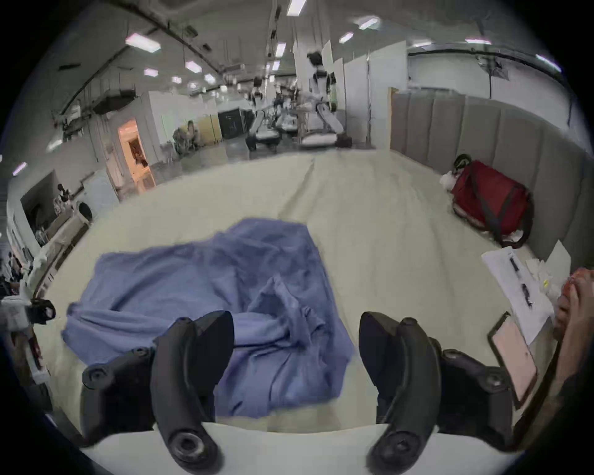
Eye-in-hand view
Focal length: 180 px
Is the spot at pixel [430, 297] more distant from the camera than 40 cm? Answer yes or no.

no

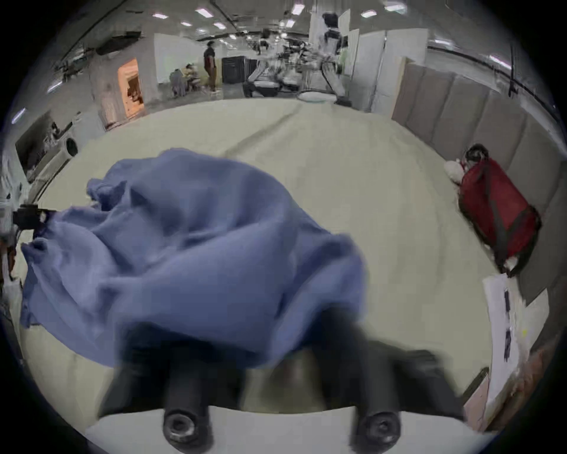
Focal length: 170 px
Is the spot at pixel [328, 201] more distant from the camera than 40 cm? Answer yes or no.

no

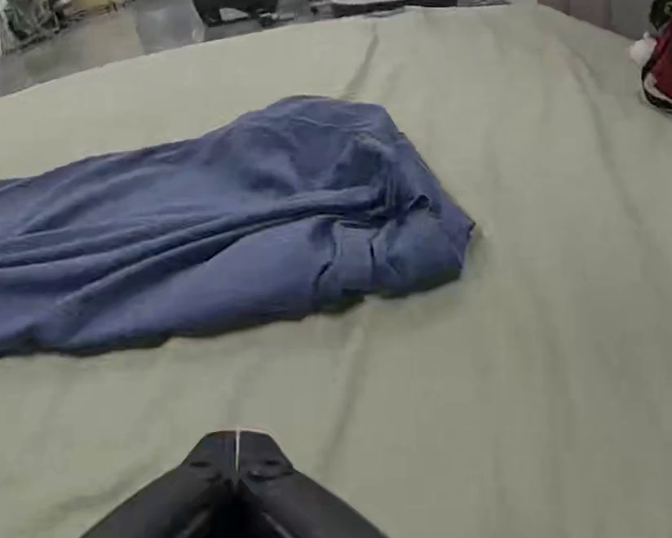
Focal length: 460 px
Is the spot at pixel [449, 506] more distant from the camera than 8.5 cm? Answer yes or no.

yes

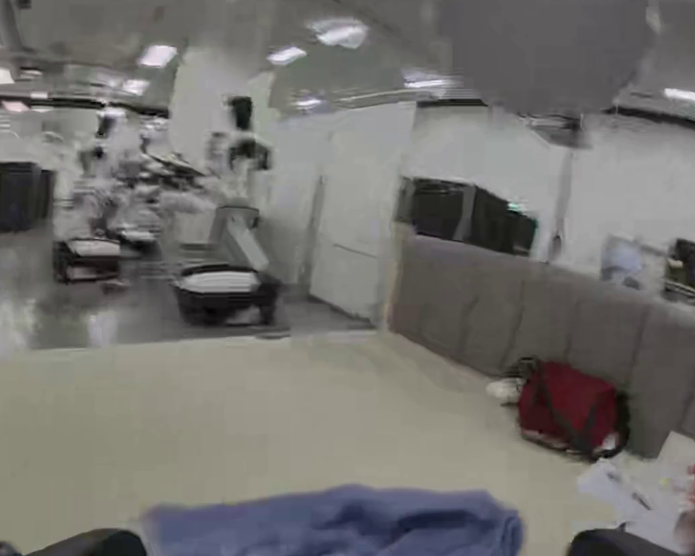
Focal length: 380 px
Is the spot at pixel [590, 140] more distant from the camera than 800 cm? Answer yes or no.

no

